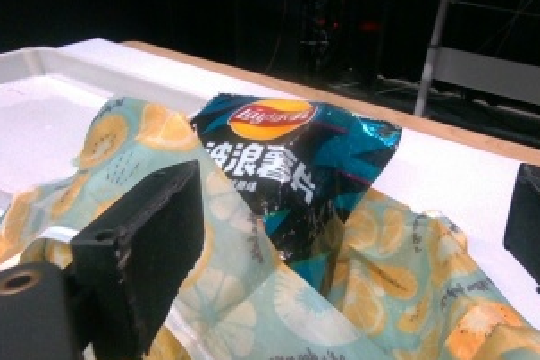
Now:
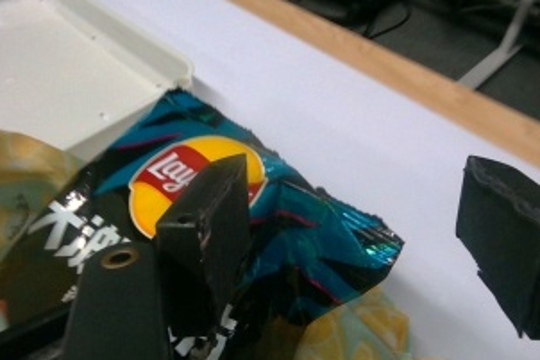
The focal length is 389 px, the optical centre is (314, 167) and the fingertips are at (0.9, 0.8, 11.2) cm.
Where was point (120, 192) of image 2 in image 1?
[221, 128]
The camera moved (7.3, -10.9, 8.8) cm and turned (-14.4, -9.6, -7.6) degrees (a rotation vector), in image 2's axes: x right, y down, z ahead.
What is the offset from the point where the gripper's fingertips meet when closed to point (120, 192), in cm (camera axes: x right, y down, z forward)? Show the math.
In image 1: (221, 128)
Lens distortion: small
Without the rotation = (221, 128) rotated by (14.4, 9.6, 7.6) degrees = (297, 18)
Parallax in x = 297 − 120 = 177 px
Pixels from centre = 297 − 314 = -17 px
Depth = (focal length × move right − pixels from centre × move ahead) / parallax = (389 × 7.3 − (-17) × 8.8) / 177 = (2839.7 − (-149.6)) / 177 = 2989.3 / 177 = 16.9 cm
Right of the camera = (x − centre x) × depth / focal length = (120 − 314) × 16.9 / 389 = -8.4 cm
Down from the camera = (y − centre y) × depth / focal length = (192 − 167) × 16.9 / 389 = 1.1 cm
Offset = (right, down, depth) − fingertips = (-8.4, 1.1, 16.9) − (0.9, 0.8, 11.2) = (-9.3, 0.3, 5.7) cm
Between the fingers? no
